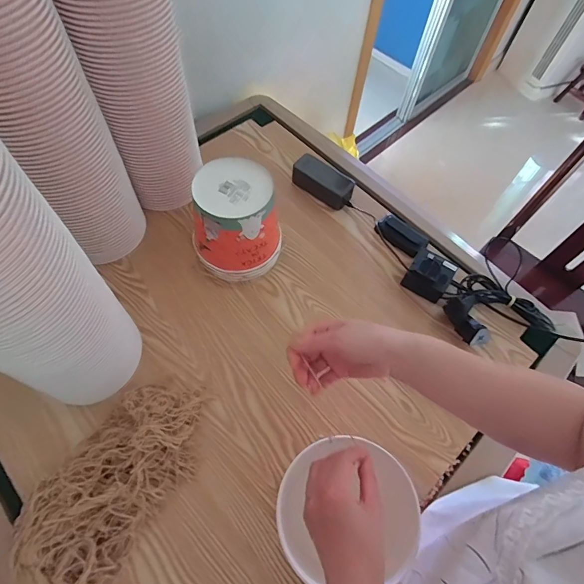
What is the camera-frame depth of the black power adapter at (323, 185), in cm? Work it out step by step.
Edge pixels: (294, 162), (350, 199)
True size across the view ≈ 14.2 cm
Size in the image = √((350 - 294)² + (199 - 162)²) = 67 px
Focal length ≈ 390 px
Distance from the camera = focal length · true size / size in the image = 390 · 14.2 / 67 = 82.7 cm
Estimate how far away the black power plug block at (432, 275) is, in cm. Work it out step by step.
Edge pixels: (440, 256), (417, 295)
True size across the view ≈ 8.5 cm
Size in the image = √((440 - 417)² + (295 - 256)²) = 45 px
Distance from the camera = focal length · true size / size in the image = 390 · 8.5 / 45 = 73.7 cm
